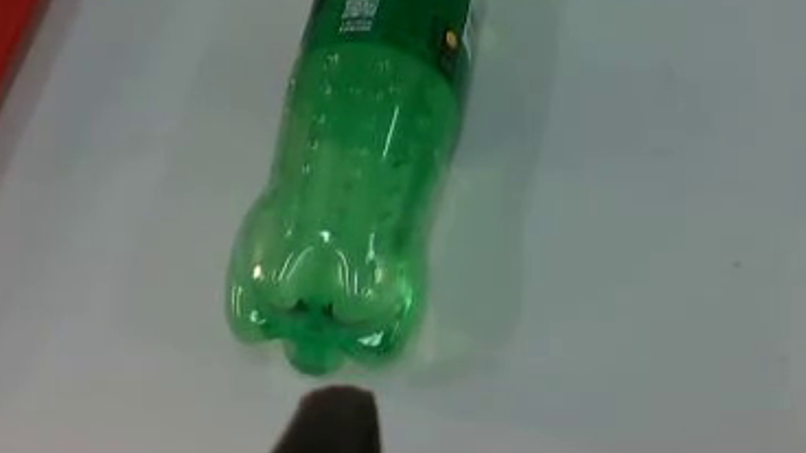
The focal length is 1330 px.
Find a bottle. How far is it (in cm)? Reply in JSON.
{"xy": [325, 279], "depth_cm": 40.9}
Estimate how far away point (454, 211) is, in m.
0.478
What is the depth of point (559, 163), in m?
0.492
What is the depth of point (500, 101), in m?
0.512
